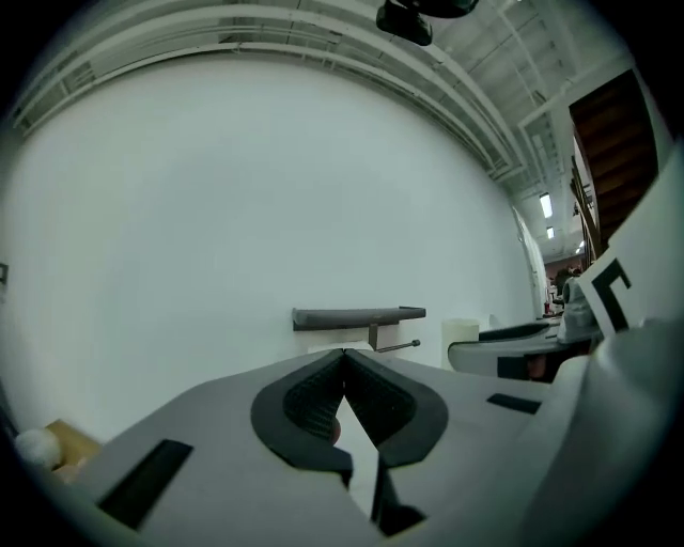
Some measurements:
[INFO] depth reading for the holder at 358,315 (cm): 27.5
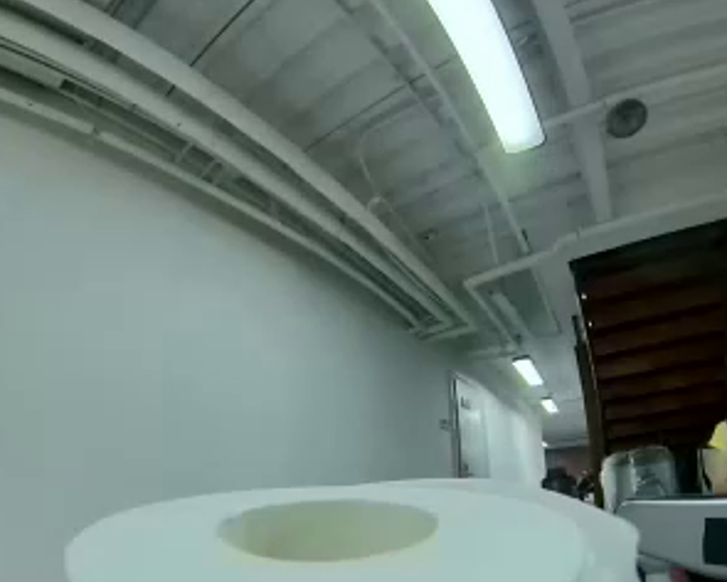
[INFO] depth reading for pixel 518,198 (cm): 278.3
